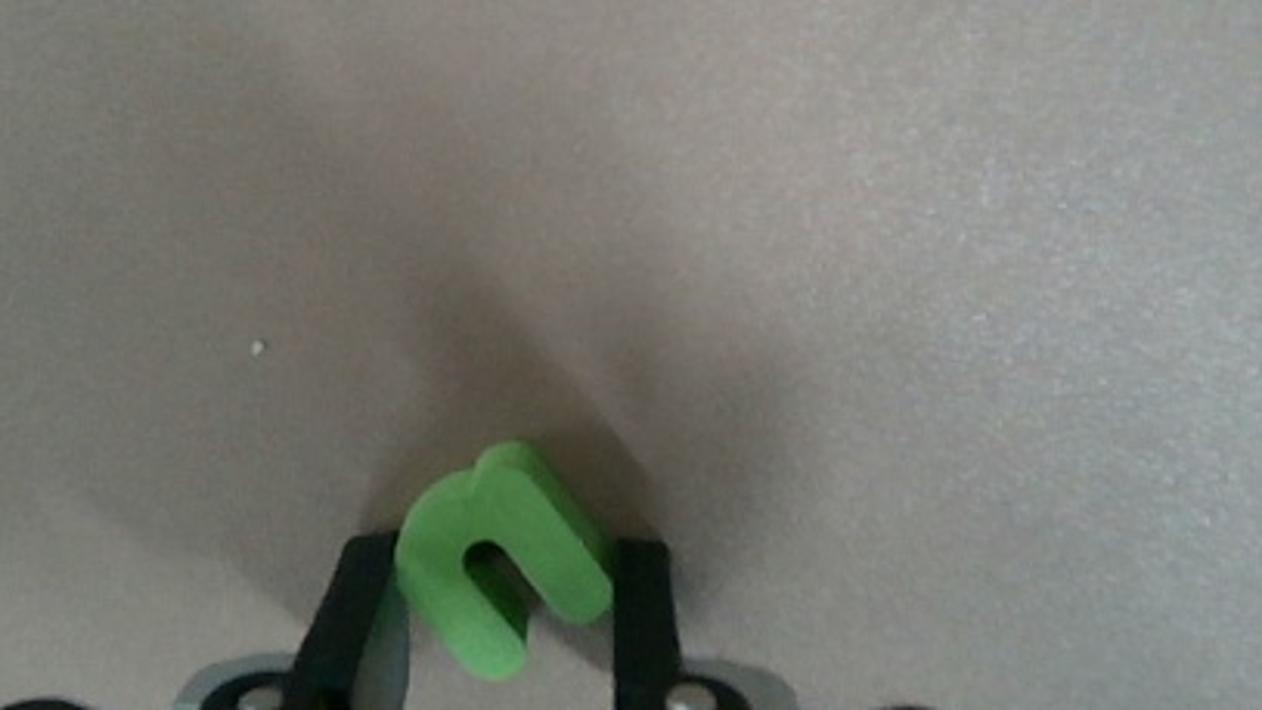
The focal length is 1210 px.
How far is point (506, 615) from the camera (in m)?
0.147
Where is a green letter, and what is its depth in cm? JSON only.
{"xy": [506, 537], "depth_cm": 14.3}
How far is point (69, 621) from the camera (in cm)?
15.7
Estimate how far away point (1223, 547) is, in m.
0.151
